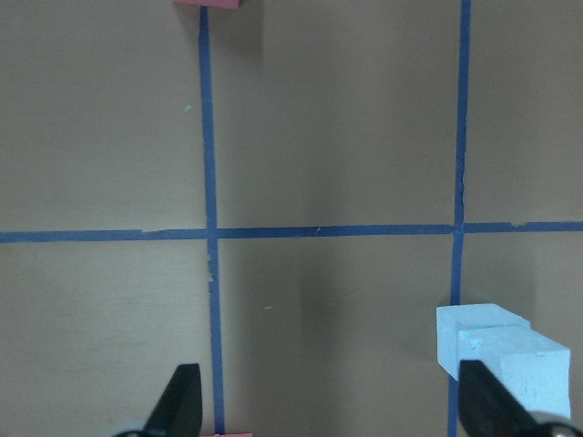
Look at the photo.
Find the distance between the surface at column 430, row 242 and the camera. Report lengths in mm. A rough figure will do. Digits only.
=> 419
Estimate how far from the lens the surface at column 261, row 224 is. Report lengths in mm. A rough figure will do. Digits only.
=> 401
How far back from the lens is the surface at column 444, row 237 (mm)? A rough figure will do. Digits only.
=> 420
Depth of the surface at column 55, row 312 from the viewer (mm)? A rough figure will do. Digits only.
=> 394
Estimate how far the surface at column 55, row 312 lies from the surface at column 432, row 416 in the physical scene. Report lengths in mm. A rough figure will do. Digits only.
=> 388
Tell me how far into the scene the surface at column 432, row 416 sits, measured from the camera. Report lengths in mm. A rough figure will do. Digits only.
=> 439
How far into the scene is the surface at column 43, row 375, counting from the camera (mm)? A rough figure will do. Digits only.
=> 399
